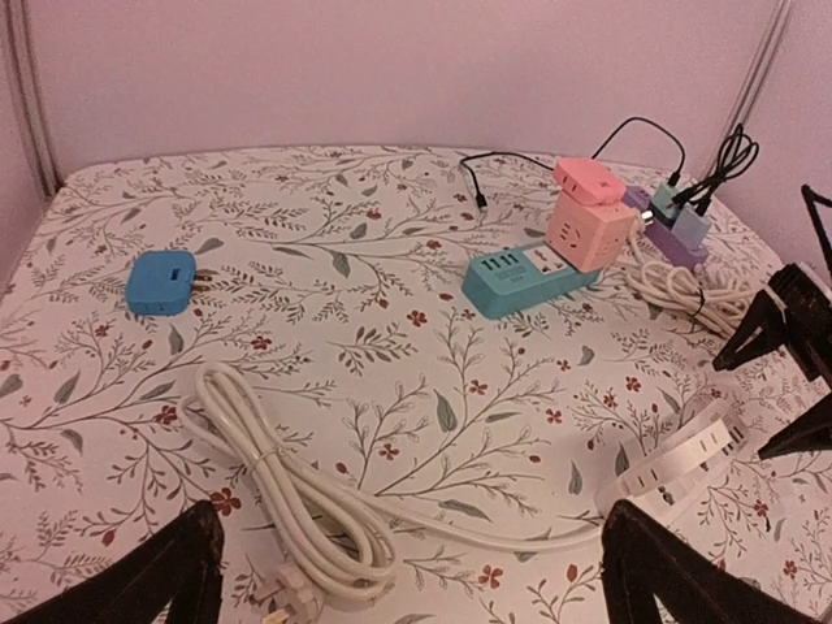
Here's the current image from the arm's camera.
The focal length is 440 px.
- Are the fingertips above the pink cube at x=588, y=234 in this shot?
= no
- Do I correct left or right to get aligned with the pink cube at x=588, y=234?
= right
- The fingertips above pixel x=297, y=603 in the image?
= yes
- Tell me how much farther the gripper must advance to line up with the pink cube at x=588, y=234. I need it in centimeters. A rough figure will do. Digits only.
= 31
